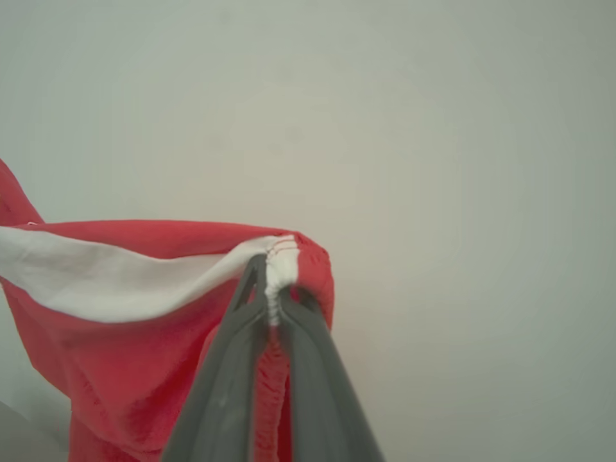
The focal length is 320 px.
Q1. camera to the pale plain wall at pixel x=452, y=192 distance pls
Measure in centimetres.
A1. 24.7 cm

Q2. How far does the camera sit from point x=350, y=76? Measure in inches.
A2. 11.0 in

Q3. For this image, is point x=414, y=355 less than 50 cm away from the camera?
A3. yes

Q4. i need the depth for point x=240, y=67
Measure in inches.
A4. 12.3 in

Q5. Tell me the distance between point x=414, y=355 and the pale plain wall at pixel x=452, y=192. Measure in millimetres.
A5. 138 mm

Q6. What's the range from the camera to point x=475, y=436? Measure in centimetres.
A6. 25.2 cm

